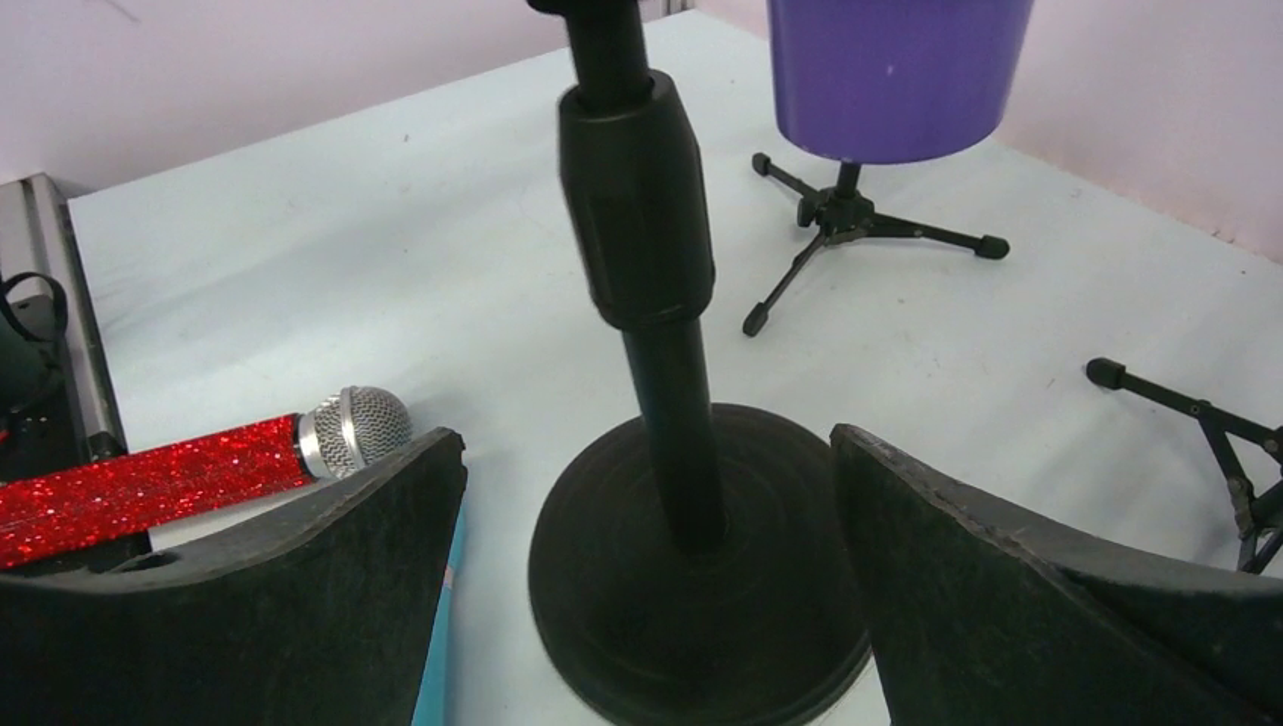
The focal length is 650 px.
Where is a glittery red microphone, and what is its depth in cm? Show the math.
Location: (86, 505)
Edges: (190, 441), (210, 511)
Apparent size = √((210 - 190)² + (511 - 441)²) = 73 px
Real size ≈ 3.6 cm
Distance from the camera = focal length × real size / apparent size = 650 × 3.6 / 73 = 32.1 cm
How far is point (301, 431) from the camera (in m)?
0.330
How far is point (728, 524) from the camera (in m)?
0.195
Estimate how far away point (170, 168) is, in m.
0.639
